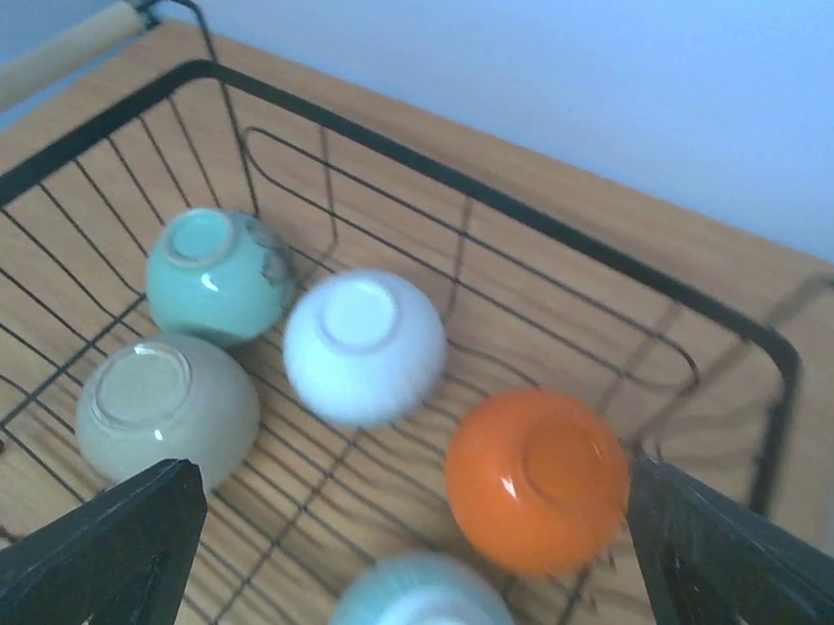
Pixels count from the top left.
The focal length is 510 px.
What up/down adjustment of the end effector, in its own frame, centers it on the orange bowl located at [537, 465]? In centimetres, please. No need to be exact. The gripper's vertical error to the orange bowl located at [537, 465], expressed in its own frame, is 13 centimetres down.
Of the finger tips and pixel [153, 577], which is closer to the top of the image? The finger tips are nearer the top of the image than pixel [153, 577].
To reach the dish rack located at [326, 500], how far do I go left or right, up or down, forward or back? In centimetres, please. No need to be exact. Should be 6 centimetres to the left, 20 centimetres down and 19 centimetres forward.
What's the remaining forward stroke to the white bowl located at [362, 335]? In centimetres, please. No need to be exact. 22 centimetres or so.
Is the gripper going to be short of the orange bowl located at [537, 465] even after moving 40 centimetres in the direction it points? No.
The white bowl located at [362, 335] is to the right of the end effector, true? No.
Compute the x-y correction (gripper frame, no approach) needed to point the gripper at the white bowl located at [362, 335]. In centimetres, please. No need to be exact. The sideways and vertical offset from the gripper's axis to the white bowl located at [362, 335] is 4 centimetres to the left and 9 centimetres down.
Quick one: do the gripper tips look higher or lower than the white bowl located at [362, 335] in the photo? The gripper tips are lower in the photo.
